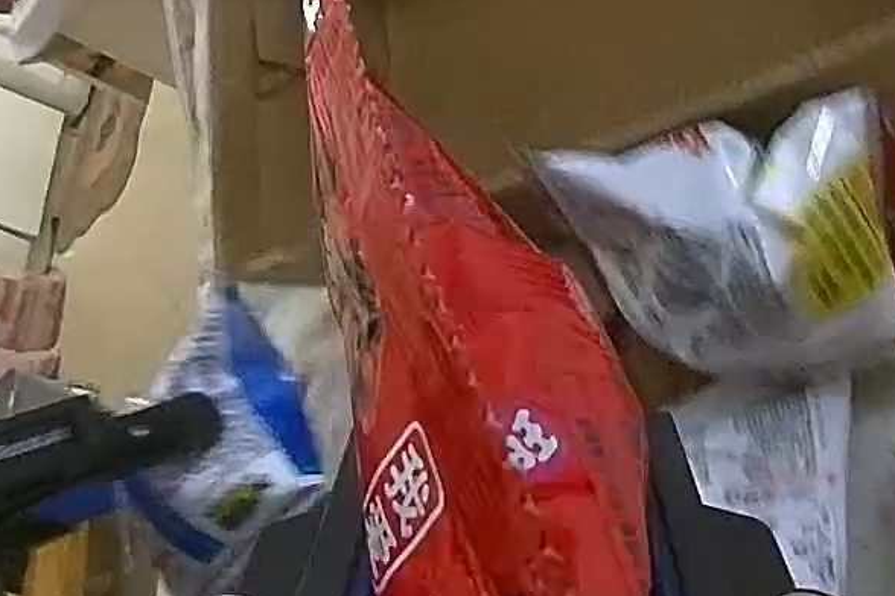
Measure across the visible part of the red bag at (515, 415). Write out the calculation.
True size ≈ 3.0 cm
Edges: (357, 446), (629, 393)
Apparent size = √((629 − 357)² + (446 − 393)²) = 277 px
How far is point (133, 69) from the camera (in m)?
1.162
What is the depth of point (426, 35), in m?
0.439
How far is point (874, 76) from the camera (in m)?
0.211
